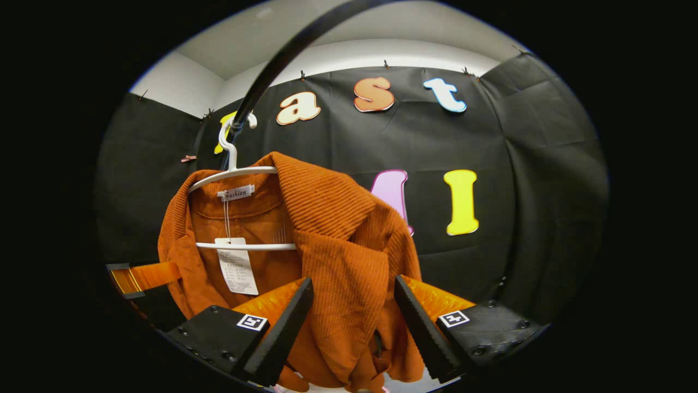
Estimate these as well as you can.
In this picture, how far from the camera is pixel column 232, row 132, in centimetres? Approximately 18.0 centimetres.
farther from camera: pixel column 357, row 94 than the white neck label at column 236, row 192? Yep.
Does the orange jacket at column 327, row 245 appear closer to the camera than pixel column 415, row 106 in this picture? Yep.
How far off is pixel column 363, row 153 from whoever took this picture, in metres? Approximately 0.672 metres.
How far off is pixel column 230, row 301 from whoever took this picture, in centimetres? Approximately 16.3 centimetres.
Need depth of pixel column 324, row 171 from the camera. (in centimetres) Approximately 16.4 centimetres.
